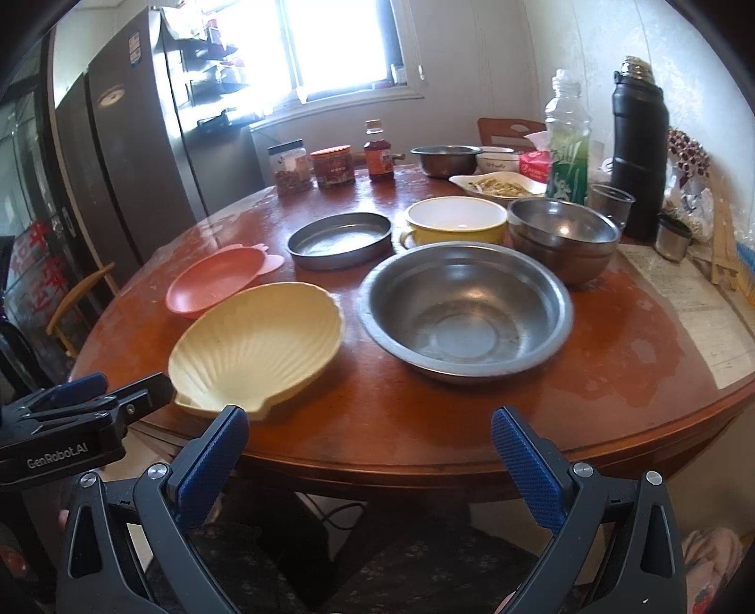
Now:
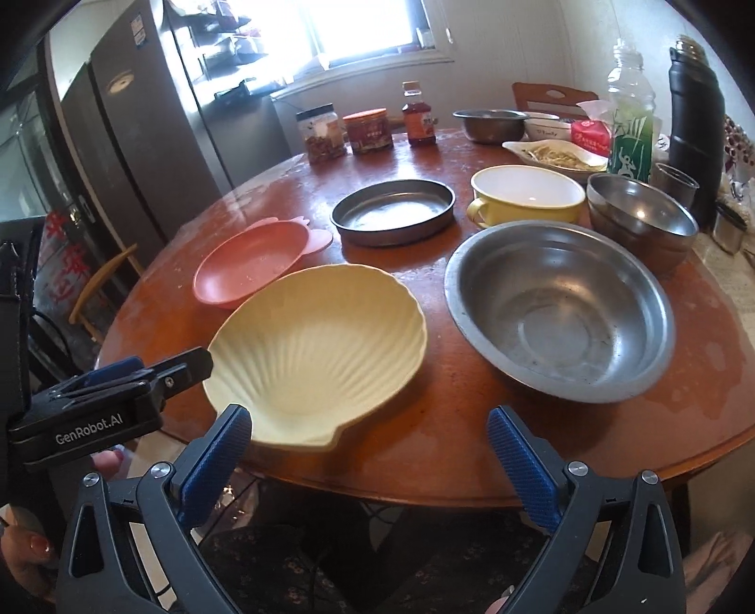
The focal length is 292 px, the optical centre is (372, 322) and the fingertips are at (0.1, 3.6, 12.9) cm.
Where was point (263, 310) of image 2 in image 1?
[219, 318]
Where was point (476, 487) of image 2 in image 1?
[387, 456]
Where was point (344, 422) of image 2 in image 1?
[271, 396]
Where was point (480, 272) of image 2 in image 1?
[395, 287]
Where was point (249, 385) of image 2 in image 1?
[206, 377]
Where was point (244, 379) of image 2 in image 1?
[202, 373]
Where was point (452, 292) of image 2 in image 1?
[364, 302]
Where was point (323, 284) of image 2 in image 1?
[270, 298]
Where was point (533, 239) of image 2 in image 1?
[447, 257]
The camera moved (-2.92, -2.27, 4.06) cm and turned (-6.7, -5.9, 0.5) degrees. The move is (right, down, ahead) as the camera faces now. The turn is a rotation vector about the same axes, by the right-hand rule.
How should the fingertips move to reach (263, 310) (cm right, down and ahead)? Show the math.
Match in image 1: (219, 318)
Lens distortion: large, but it has little effect on this depth
Without the rotation = (219, 318) rotated by (6.7, 5.9, -0.5) degrees = (254, 286)
Shift in y = 286 - 310 = -24 px
Pixels from centre = 286 - 322 = -36 px
Depth = (focal length * move down - pixels from centre * move ahead) / shift = (292 * (-2.27) - (-36) * 4.06) / (-24) = (-662.84 - (-146.16)) / (-24) = -516.68 / (-24) = 21.5 cm
Right of the camera: about -8.5 cm
Down from the camera: about -1.0 cm
Offset = (right, down, depth) - fingertips = (-8.5, -1.0, 21.5) - (0.1, 3.6, 12.9) = (-8.6, -4.6, 8.6) cm
If I closed now, would that point be between the fingertips? no
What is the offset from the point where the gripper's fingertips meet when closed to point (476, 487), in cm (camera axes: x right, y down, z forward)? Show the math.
Match in image 1: (387, 456)
Lens distortion: too large to triangulate
Depth: about 12.0 cm
Right of the camera: about 5.1 cm
Down from the camera: about 8.1 cm
Offset = (right, down, depth) - fingertips = (5.1, 8.1, 12.0) - (0.1, 3.6, 12.9) = (5.0, 4.5, -0.9) cm
If I closed now, would that point be between the fingertips? no
